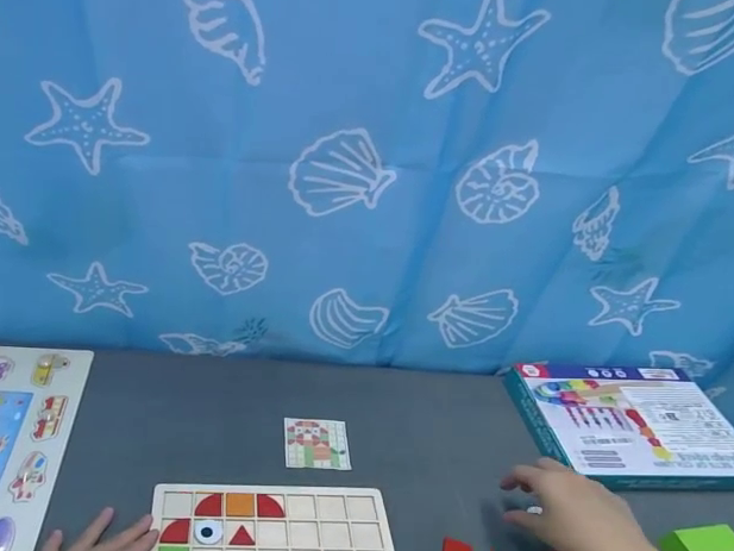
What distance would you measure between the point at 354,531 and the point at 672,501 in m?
0.34

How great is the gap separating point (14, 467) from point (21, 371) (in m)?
0.14

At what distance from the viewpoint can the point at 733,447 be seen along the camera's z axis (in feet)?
2.20

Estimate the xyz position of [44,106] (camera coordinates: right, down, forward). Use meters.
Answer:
(-0.273, -0.162, 0.456)

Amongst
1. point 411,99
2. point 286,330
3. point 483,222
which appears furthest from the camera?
point 286,330

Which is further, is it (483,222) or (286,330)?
(286,330)

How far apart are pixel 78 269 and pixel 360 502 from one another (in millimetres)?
400

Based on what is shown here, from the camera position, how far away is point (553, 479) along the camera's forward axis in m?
0.49

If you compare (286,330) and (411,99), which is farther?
(286,330)

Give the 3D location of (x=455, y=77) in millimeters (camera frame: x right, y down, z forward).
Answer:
(65, -173, 493)

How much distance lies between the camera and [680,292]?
69.9cm

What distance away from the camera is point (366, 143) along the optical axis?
0.53m

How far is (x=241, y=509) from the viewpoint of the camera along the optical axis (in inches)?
19.79

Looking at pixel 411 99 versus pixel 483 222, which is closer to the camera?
pixel 411 99

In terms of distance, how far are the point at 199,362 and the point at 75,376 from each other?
0.15 meters

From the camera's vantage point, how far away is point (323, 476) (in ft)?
1.84

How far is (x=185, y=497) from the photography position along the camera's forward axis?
498 mm

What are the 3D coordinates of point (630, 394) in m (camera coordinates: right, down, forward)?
(0.296, 0.155, 0.711)

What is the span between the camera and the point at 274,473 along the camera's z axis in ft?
1.80

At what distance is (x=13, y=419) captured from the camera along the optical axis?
52.5cm

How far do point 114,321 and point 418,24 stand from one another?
46.0 centimetres

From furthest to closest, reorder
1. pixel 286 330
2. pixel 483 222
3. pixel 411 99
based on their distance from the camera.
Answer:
1. pixel 286 330
2. pixel 483 222
3. pixel 411 99

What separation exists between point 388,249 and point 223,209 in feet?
0.58
